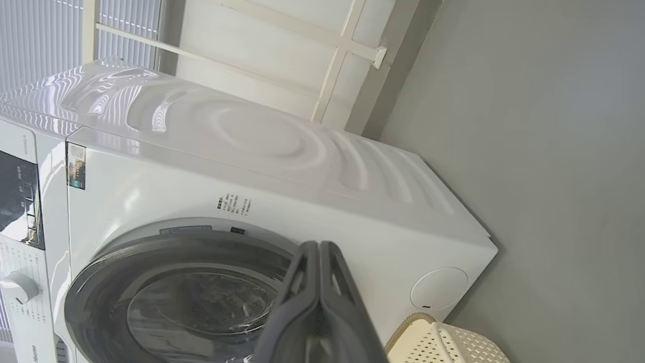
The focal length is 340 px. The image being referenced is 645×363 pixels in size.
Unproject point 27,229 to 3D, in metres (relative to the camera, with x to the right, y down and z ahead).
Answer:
(-0.429, 0.070, 0.455)

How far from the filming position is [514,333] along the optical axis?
0.52 metres

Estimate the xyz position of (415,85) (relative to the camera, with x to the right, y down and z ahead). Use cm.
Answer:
(29.3, -30.3, 108.1)

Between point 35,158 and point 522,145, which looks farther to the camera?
point 522,145

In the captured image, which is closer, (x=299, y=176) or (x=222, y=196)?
(x=222, y=196)

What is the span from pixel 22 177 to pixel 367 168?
0.54m

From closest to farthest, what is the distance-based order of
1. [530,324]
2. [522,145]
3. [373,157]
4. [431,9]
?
[530,324], [522,145], [373,157], [431,9]

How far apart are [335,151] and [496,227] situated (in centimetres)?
32.9

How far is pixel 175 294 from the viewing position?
0.56m

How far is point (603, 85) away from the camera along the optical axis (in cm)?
48.9

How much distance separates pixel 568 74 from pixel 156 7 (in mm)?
1144

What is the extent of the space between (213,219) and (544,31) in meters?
0.67

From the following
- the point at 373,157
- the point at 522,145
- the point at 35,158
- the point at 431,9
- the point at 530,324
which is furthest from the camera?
the point at 431,9

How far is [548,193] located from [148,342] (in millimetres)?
738

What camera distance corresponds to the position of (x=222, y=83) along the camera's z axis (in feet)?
3.89

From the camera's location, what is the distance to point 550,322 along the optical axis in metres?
0.47

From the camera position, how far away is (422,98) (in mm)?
1011

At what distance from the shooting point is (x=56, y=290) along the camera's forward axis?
0.51m

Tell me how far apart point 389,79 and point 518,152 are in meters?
0.59

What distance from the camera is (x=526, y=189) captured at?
0.57 meters

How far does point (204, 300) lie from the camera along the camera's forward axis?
590 mm

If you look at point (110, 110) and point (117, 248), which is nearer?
point (117, 248)

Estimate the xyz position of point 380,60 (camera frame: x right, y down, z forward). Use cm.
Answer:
(19.0, -39.9, 113.2)
